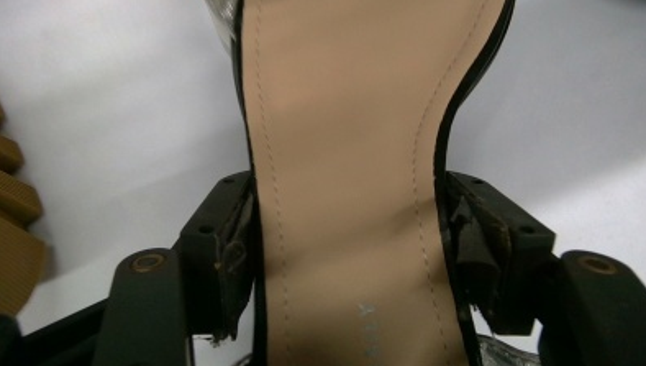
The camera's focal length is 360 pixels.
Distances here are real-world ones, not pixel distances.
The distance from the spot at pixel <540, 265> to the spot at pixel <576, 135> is 3.5in.
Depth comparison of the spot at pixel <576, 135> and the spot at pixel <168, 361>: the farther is the spot at pixel <576, 135>.
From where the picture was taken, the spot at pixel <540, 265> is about 2.7in away.
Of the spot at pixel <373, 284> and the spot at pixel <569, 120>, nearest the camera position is the spot at pixel <373, 284>.
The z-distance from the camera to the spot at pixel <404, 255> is 3.1in.
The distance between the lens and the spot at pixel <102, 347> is 2.0in.
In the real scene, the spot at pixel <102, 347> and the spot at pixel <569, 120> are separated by 6.2in, point to point.
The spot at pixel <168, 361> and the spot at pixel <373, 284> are 1.7in apart.
